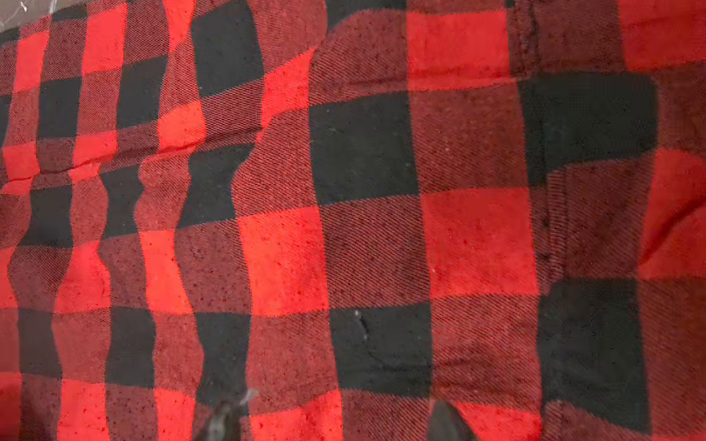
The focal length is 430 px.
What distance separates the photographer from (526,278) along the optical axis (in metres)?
0.163

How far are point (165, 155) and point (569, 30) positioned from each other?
0.197 metres

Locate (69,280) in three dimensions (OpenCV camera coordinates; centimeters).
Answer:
(-17.7, 3.4, 26.3)

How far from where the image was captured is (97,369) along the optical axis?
25.2 centimetres

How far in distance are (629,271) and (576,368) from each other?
0.111ft

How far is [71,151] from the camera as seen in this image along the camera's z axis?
274 mm

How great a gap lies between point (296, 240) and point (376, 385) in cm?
6.2

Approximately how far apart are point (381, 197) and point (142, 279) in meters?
0.147

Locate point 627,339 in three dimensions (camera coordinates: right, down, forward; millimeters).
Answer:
(83, 33, 140)

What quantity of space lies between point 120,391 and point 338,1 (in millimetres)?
227

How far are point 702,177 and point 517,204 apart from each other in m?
0.053

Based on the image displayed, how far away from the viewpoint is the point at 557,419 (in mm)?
152

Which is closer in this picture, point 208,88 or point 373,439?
point 373,439

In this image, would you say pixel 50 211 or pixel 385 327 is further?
pixel 50 211

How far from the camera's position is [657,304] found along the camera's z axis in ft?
0.448

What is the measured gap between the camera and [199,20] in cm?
21.2

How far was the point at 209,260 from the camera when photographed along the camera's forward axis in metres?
0.196

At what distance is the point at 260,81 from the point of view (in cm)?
21.0

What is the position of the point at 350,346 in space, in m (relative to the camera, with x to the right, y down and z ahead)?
(-0.002, 0.047, 0.180)

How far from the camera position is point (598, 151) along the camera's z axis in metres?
0.148

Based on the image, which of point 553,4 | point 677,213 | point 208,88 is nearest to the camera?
point 677,213

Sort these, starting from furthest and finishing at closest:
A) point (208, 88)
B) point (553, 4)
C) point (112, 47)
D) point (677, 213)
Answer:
point (112, 47) → point (208, 88) → point (553, 4) → point (677, 213)

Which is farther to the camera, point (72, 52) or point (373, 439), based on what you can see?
point (72, 52)
